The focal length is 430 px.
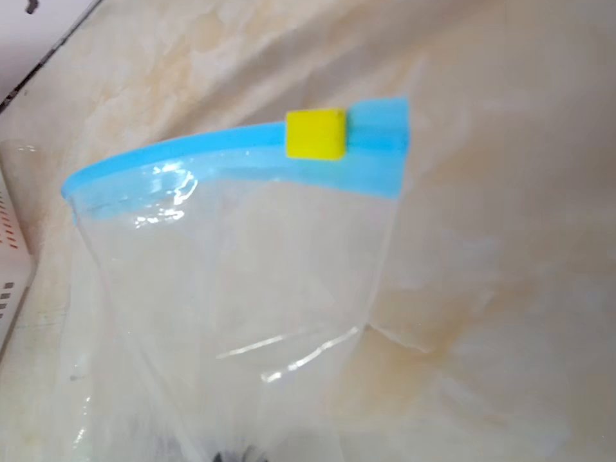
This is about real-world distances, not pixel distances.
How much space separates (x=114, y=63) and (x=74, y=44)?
0.323ft

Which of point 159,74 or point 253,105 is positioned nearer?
point 253,105

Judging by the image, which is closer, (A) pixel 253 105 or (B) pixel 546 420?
(B) pixel 546 420

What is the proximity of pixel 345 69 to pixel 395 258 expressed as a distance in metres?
0.08

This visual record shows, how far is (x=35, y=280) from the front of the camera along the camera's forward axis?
34.7cm

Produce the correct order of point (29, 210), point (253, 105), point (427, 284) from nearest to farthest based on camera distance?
point (427, 284), point (253, 105), point (29, 210)

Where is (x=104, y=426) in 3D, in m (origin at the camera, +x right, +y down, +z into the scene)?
(-0.126, 0.113, 0.251)

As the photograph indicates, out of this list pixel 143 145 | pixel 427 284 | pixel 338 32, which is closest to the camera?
pixel 427 284

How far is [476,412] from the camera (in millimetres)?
136

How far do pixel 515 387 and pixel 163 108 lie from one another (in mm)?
229

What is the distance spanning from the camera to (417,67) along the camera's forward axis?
163mm

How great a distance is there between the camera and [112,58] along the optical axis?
32.1 cm

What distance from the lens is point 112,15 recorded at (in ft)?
1.08

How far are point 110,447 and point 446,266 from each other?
0.716 feet

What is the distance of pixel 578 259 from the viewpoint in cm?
12.8

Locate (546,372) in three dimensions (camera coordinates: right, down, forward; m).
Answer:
(0.062, 0.035, 0.128)

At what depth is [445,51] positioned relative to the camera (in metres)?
0.16

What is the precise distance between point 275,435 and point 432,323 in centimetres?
7.7

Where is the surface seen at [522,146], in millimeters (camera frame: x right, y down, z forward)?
(62, -24, 140)

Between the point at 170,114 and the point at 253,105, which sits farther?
the point at 170,114

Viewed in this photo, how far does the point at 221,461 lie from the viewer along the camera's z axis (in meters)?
0.09

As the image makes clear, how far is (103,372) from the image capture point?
26.0cm

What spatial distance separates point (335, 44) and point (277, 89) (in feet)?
0.11
